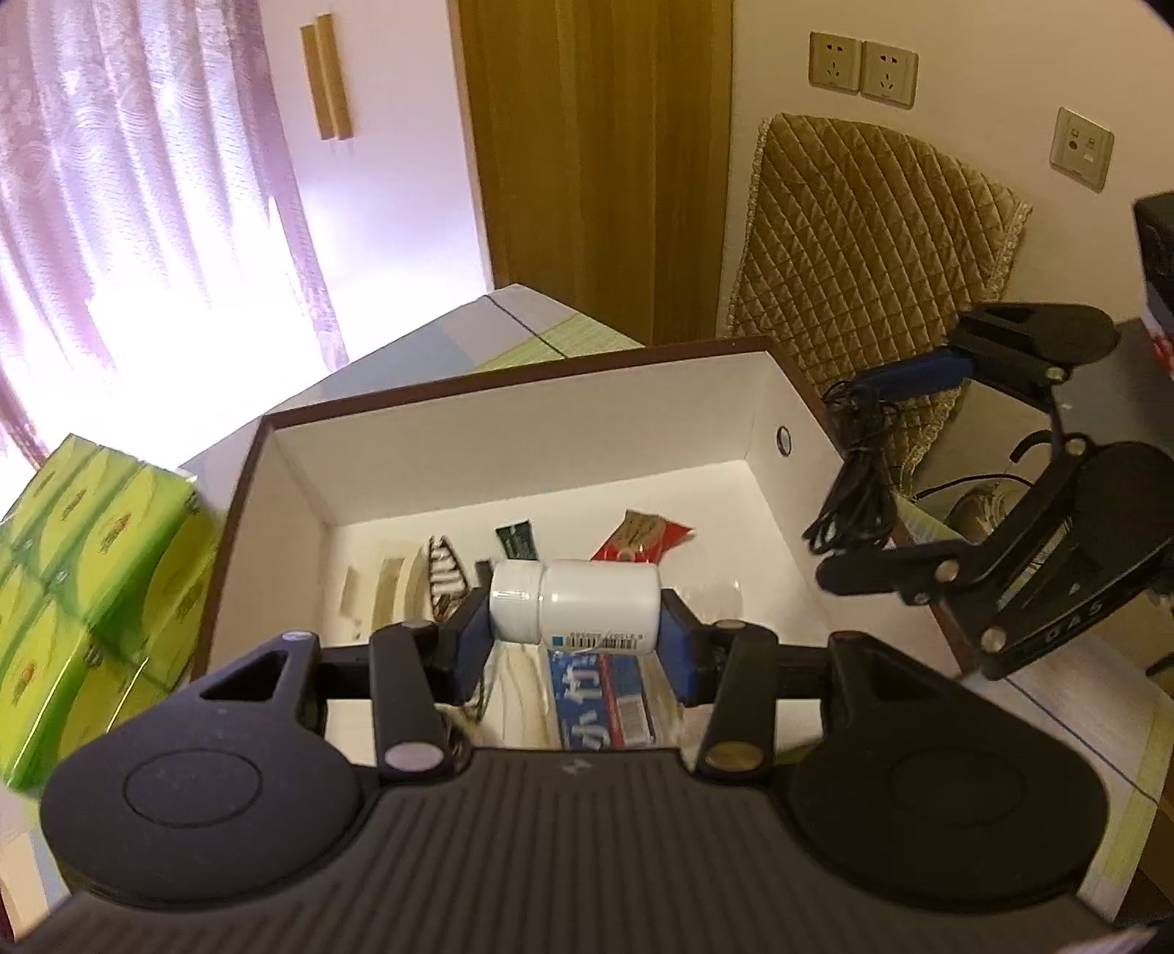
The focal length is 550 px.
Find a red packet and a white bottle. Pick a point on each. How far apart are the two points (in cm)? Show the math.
Red packet: pixel (639, 540), depth ≈ 34.4 cm
White bottle: pixel (588, 602), depth ≈ 14.0 cm
Gap in the image plane ≈ 3.9 cm
Depth gap = 34.4 − 14.0 = 20.4 cm
Total distance = √(gap in the image plane² + depth gap²) = √(3.9² + 20.4²) = 20.8 cm
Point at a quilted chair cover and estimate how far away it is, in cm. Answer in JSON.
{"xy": [866, 243], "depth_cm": 66.1}
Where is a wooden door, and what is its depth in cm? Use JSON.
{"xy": [602, 162], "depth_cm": 63.9}
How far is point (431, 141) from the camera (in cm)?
56.3
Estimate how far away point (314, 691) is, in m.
0.078
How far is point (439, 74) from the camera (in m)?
0.476
